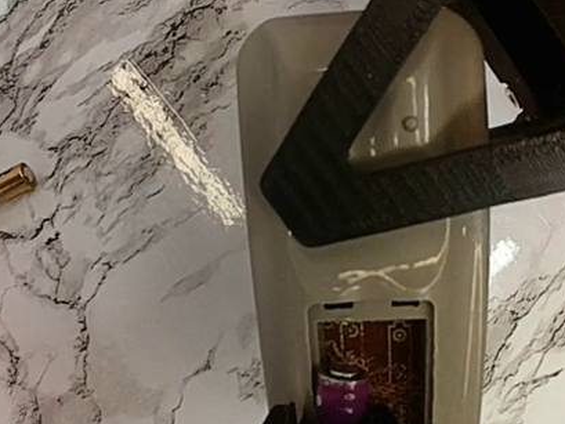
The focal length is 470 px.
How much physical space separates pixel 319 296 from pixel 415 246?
0.066ft

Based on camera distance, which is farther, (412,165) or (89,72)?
(89,72)

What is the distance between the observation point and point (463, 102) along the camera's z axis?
7.7 cm

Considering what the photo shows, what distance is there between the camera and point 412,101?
0.250 feet

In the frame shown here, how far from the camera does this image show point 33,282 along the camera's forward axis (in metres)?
0.158

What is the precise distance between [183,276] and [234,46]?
0.087 meters

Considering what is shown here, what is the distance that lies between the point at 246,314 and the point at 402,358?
8.0cm

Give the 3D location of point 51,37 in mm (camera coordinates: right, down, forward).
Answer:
(-95, -68, 165)

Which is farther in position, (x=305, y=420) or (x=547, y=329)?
(x=547, y=329)

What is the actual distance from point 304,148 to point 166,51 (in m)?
0.115

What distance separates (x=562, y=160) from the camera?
2.44 inches

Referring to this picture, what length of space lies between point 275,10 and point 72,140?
0.304ft

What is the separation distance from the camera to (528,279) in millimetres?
171

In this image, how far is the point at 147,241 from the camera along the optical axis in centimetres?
16.2

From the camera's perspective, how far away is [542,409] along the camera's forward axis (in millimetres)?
167

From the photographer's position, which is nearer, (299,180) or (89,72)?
(299,180)

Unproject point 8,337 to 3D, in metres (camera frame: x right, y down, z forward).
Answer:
(-0.106, 0.049, 0.156)

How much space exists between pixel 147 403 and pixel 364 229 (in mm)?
124

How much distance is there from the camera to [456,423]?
3.45 inches

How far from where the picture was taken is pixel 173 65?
167mm

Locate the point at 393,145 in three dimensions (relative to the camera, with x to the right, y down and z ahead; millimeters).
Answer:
(19, -11, 77)
